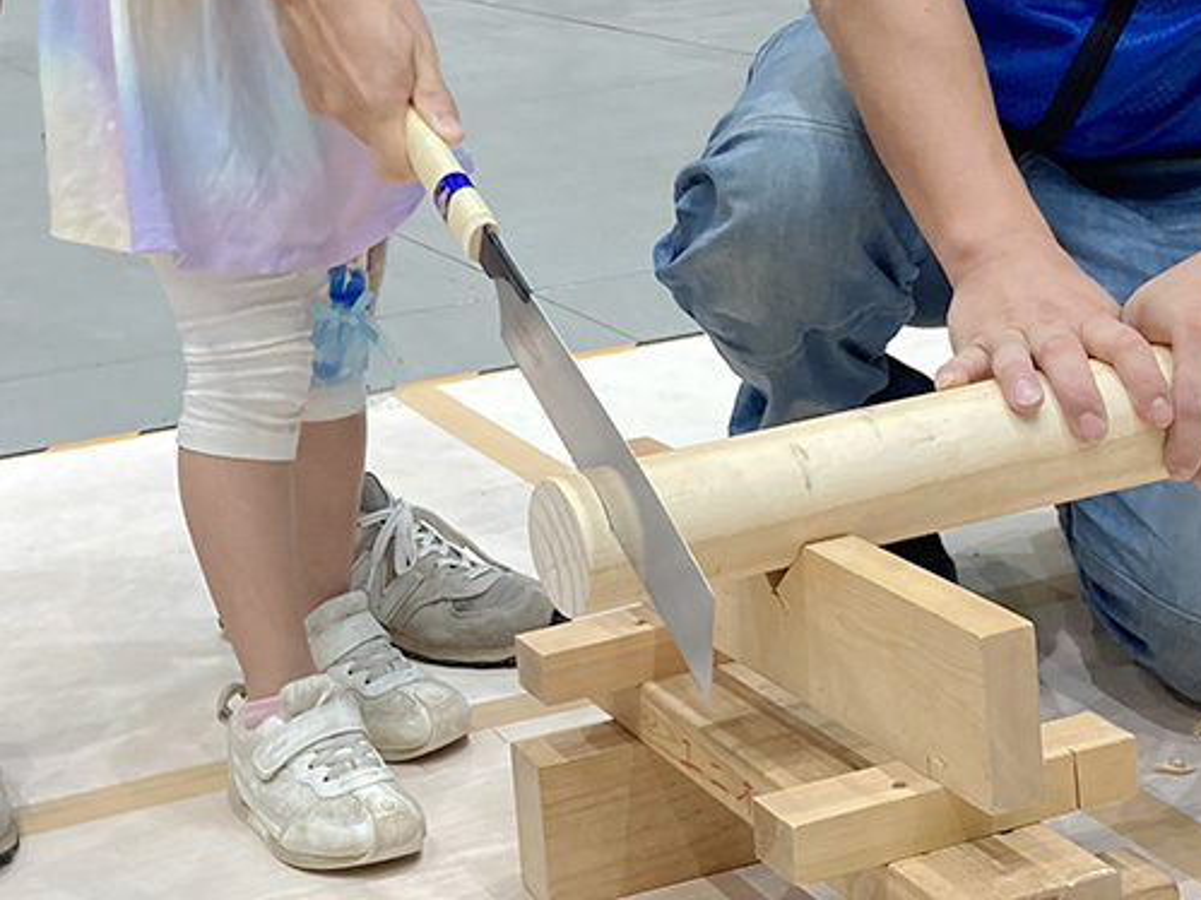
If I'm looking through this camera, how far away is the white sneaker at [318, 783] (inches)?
The distance between the lens and the white sneaker at [318, 783] is 82.6 inches.
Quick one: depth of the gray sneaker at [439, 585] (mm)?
From the lens, the gray sneaker at [439, 585] is about 2400 millimeters away.
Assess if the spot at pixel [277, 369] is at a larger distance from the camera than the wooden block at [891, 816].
yes
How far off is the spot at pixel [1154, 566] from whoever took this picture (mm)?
The depth of the spot at pixel [1154, 566] is 2217 millimeters.
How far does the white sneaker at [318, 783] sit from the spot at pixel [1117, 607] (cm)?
Going straight from the spot at pixel [1117, 607] to the white sneaker at [318, 783] covers 57.7 centimeters.
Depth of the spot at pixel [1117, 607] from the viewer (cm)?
The spot at pixel [1117, 607] sits 226.2 centimeters from the camera.
